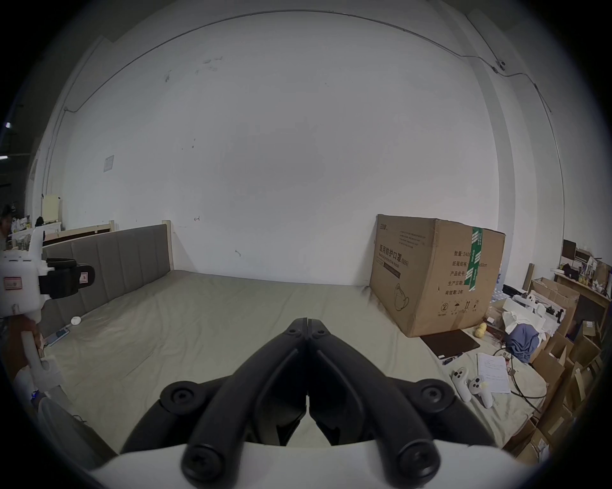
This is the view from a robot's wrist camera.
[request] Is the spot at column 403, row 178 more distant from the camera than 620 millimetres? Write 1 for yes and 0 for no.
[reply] 1
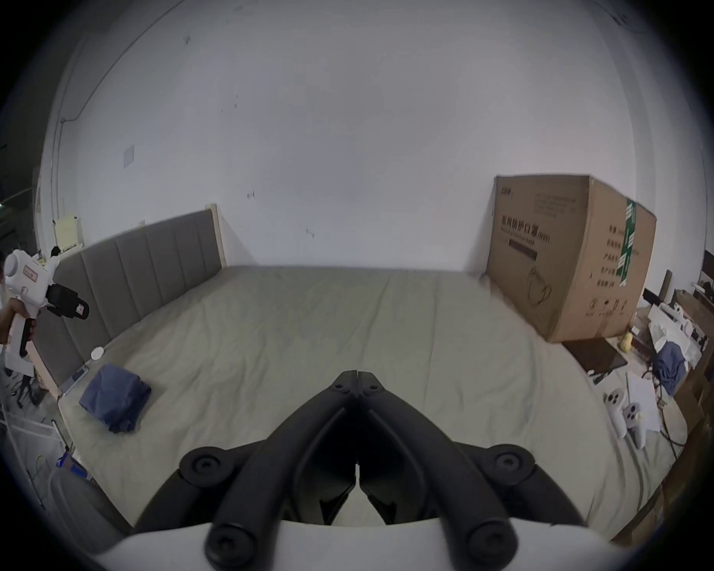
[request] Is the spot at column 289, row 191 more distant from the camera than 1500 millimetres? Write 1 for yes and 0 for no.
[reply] 0
